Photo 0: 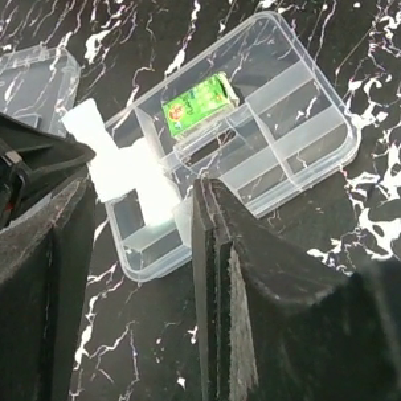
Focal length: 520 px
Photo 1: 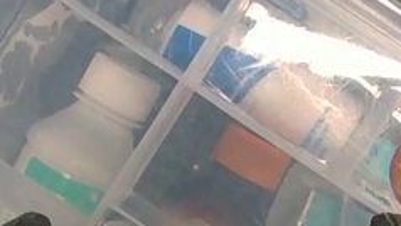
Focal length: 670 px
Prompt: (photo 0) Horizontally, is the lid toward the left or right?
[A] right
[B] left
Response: A

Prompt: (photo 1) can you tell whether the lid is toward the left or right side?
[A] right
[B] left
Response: B

